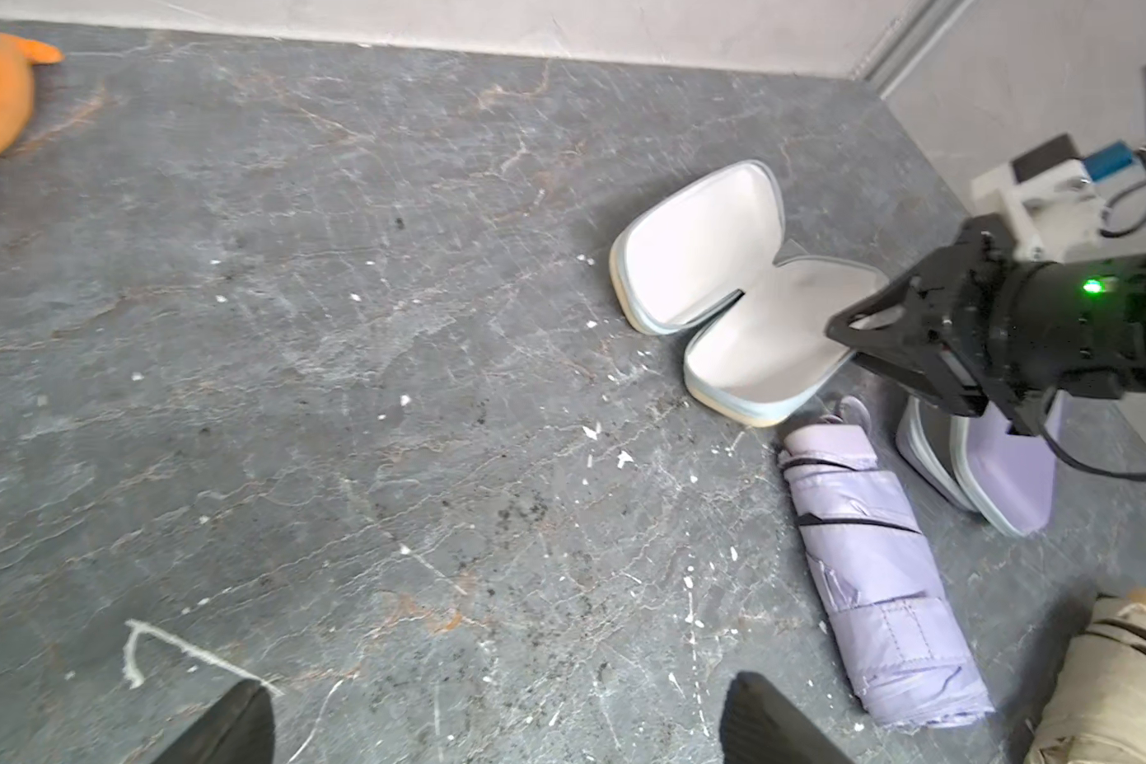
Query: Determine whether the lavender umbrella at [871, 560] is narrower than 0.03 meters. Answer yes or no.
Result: no
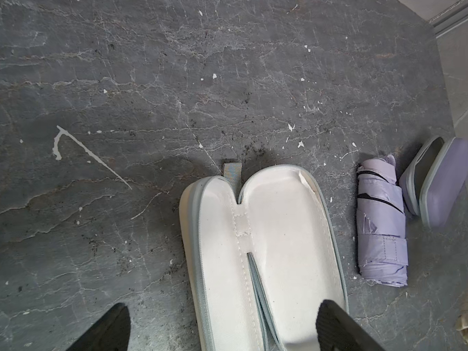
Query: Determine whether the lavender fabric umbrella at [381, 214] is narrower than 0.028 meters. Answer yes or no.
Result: no
